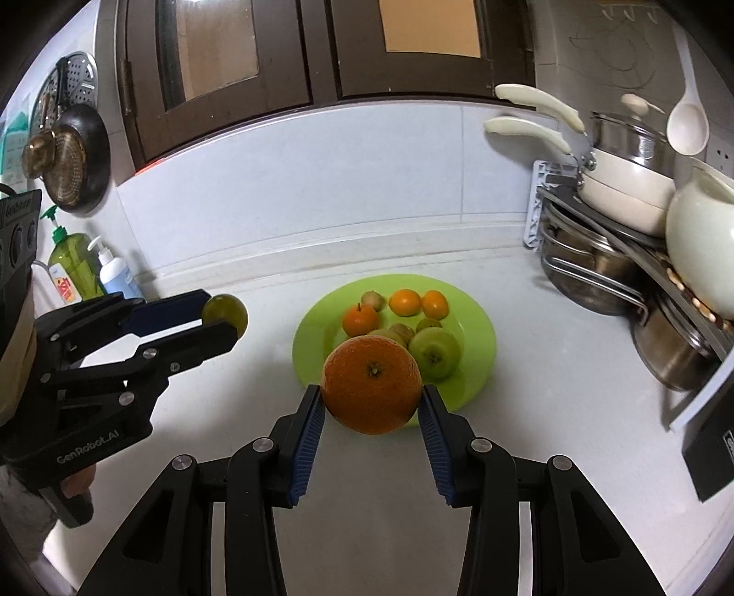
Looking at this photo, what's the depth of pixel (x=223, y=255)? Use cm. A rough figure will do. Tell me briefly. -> The depth is 43 centimeters.
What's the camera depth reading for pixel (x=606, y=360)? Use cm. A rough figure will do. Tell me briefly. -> 25 centimeters or so.
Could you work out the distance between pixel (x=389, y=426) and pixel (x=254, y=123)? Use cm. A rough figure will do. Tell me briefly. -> Close to 47 centimeters.
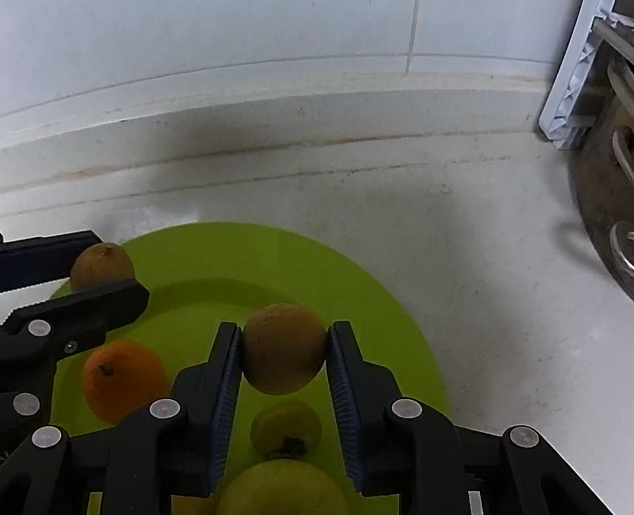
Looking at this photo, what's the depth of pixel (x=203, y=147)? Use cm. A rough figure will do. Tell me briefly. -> The depth is 27 centimeters.
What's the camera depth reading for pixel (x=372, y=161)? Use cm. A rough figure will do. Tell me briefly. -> 27 centimeters or so.
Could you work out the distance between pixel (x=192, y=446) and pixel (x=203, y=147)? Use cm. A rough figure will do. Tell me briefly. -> Close to 23 centimeters.
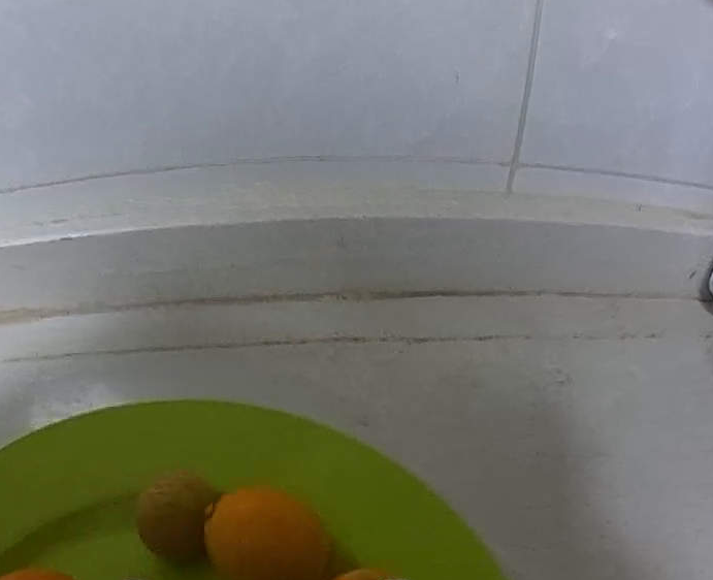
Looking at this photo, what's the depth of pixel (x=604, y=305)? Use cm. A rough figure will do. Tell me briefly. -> The depth is 31 centimeters.
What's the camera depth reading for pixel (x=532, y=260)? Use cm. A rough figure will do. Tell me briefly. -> 30 centimeters or so.
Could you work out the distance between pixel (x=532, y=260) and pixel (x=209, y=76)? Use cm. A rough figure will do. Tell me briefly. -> Close to 17 centimeters.
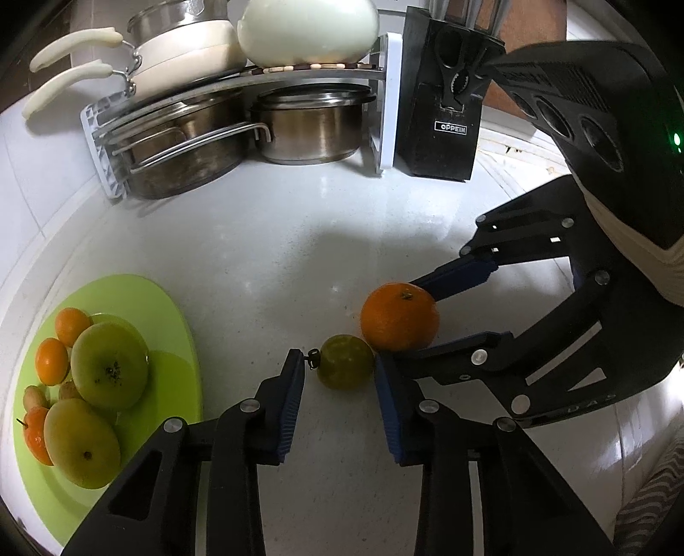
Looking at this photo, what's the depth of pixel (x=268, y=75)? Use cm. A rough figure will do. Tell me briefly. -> The depth is 18 centimeters.
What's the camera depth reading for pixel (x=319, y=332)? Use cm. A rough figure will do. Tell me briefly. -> 15 centimeters or so.
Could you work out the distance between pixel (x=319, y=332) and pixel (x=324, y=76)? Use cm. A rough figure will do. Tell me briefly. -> Close to 23 centimeters.
